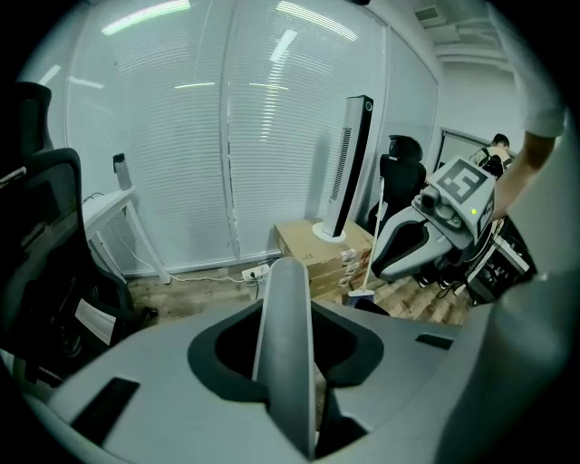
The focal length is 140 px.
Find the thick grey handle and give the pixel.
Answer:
[285, 363]

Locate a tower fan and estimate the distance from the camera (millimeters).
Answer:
[350,162], 621 millimeters

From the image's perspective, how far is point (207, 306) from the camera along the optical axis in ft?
2.62

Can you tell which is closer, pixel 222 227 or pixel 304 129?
pixel 304 129

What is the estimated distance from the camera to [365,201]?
1284 millimetres

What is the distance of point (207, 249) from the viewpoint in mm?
978

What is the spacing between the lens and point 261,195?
904mm

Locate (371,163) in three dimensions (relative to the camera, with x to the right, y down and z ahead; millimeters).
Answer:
(752, -624, 1058)

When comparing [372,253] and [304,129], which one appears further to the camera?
[372,253]

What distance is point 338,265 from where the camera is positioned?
2.649 ft

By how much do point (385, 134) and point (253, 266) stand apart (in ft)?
5.54

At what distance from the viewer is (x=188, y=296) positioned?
82.3 centimetres

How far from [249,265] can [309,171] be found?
35.70 inches

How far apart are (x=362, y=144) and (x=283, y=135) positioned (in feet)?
1.52

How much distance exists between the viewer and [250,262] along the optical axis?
1.18 metres

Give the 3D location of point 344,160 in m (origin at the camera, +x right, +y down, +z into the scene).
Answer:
(0.305, -0.386, 0.661)

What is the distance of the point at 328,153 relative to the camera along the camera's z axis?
0.89 meters

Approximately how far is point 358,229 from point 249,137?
103.2 centimetres

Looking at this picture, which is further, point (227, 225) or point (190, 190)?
point (227, 225)
